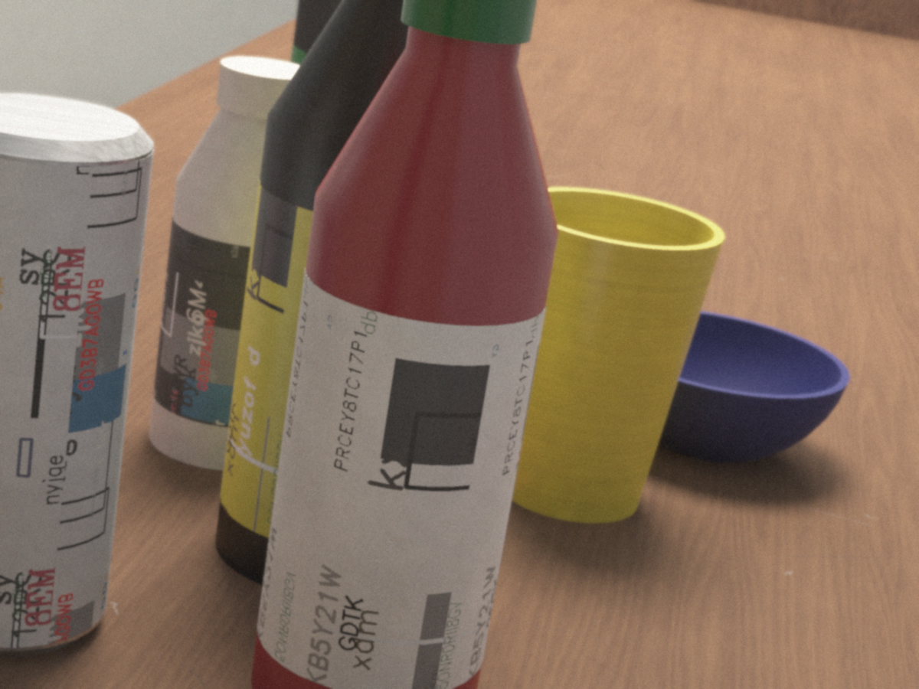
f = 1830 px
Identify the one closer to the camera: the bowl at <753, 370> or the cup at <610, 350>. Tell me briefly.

The cup, by the look of it.

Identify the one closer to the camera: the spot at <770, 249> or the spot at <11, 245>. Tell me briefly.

The spot at <11, 245>, by the look of it.

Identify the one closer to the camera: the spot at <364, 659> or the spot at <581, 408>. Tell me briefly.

The spot at <364, 659>, by the look of it.

